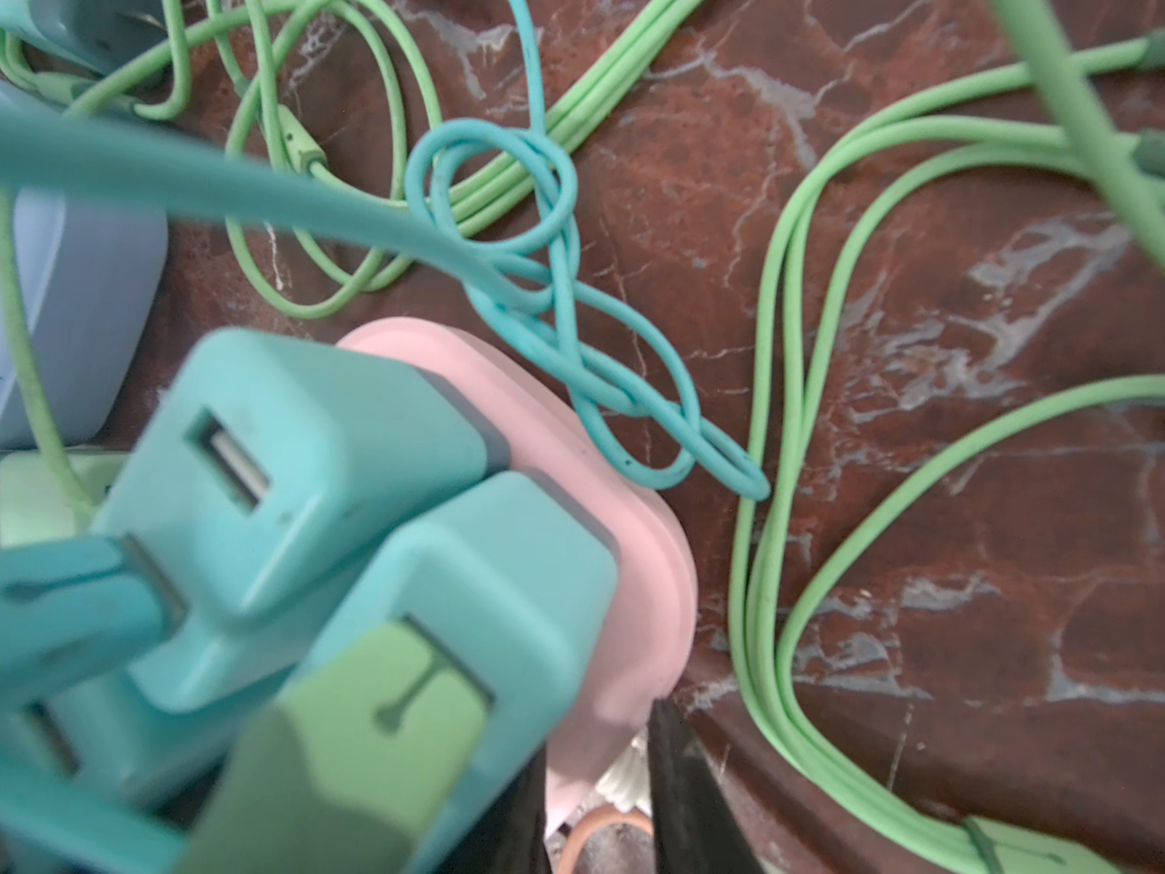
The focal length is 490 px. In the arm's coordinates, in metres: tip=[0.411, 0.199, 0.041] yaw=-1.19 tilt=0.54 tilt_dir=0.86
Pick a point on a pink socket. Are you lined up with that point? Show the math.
Pink socket: pixel (646, 635)
Spot straight below the gripper: (586, 721)
Error right in the picture ≈ 0.011 m
Error up in the picture ≈ 0.016 m
Picture right, in the arm's axes = (cos(yaw), sin(yaw)) = (cos(-1.19), sin(-1.19)) = (0.372, -0.928)
Picture up, in the arm's axes = (-sin(yaw), cos(yaw)) = (0.928, 0.372)
Move = error right · picture right + error up · picture up = 0.011 · (0.372, -0.928) + 0.016 · (0.928, 0.372) = (0.019, -0.004) m
Target = tip + move = (0.411, 0.199) + (0.019, -0.004) = (0.430, 0.195) m
Length of the move = √(0.019² + (-0.004)²) = 0.019 m
Lined up (within 0.02 m)? 0.019 < 0.02, so yes
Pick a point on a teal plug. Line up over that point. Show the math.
Teal plug: pixel (301, 444)
Spot straight below the gripper: (586, 721)
Error right in the picture ≈ -0.019 m
Error up in the picture ≈ 0.050 m
Picture right, in the arm's axes = (cos(yaw), sin(yaw)) = (cos(-1.19), sin(-1.19)) = (0.372, -0.928)
Picture up, in the arm's axes = (-sin(yaw), cos(yaw)) = (0.928, 0.372)
Move = error right · picture right + error up · picture up = -0.019 · (0.372, -0.928) + 0.050 · (0.928, 0.372) = (0.039, 0.036) m
Target = tip + move = (0.411, 0.199) + (0.039, 0.036) = (0.450, 0.235) m
Length of the move = √(0.039² + 0.036²) = 0.053 m
Lined up before the move (within 0.02 m)? 0.053 ≥ 0.02, so no
